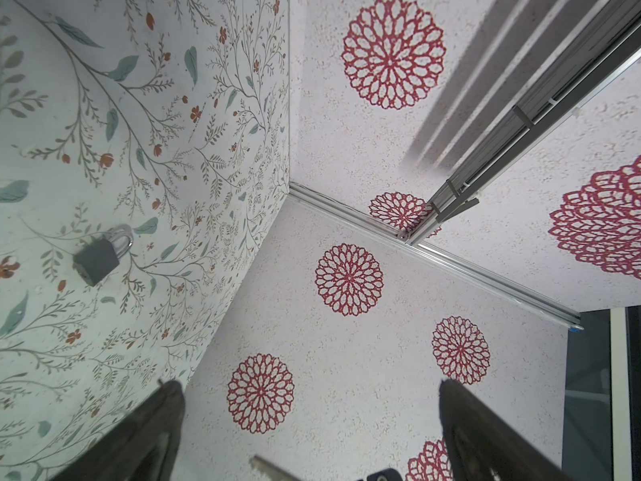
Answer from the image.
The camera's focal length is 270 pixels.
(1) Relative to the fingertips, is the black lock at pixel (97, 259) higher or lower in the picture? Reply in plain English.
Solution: The black lock at pixel (97, 259) is higher in the picture.
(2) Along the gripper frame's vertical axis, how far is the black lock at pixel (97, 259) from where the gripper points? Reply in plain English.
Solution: The TCP, moving up or down in the tool frame to center on the black lock at pixel (97, 259), needs to go 3.3 centimetres down.
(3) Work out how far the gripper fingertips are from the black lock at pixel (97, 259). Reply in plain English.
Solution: From the end effector fingertips to the black lock at pixel (97, 259) it is 23.6 centimetres.
